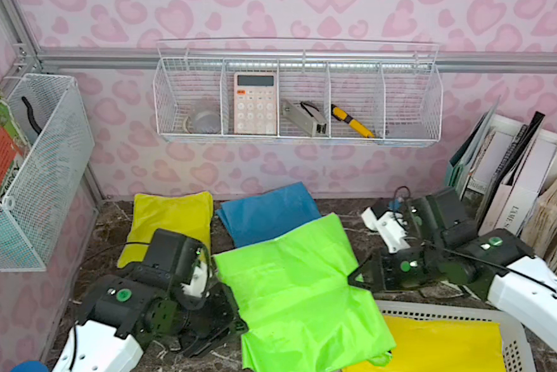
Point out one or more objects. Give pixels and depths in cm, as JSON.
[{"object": "grey stapler", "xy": [312, 121], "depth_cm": 90.8}, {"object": "pink white calculator", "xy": [255, 91], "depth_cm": 96.6}, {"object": "yellow black utility knife", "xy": [339, 112], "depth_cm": 101.1}]
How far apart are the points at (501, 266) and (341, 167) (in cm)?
70.8
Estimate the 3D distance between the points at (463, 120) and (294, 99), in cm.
40.1
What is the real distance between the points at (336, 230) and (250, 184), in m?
0.490
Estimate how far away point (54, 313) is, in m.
1.077
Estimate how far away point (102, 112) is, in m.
1.093
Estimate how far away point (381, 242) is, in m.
0.716
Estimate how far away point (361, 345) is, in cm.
74.7
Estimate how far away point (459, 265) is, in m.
0.574
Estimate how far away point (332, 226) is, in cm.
81.9
